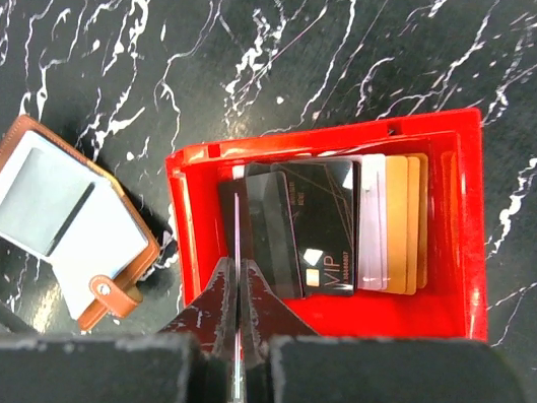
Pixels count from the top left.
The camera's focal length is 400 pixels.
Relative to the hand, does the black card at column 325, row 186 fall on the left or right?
Right.
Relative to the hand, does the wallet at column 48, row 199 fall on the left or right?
Left.
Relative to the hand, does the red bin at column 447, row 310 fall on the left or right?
Right.
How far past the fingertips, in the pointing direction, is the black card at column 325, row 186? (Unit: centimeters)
9.2 cm.
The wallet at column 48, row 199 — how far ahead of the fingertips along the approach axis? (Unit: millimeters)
143 mm.
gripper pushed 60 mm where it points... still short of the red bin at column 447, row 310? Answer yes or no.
No.
